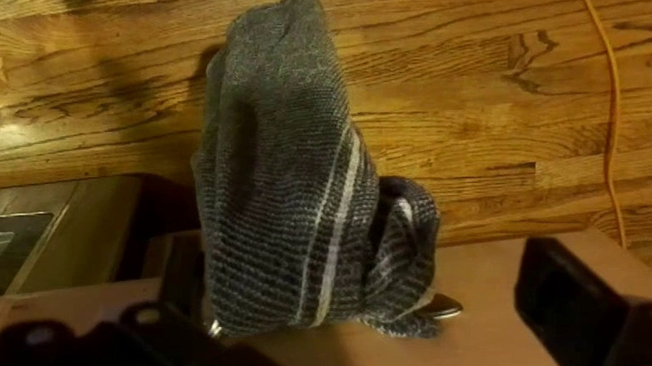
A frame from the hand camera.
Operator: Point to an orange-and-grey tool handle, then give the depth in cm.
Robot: I can't tell, because I don't see any orange-and-grey tool handle.
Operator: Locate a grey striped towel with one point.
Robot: 289,186
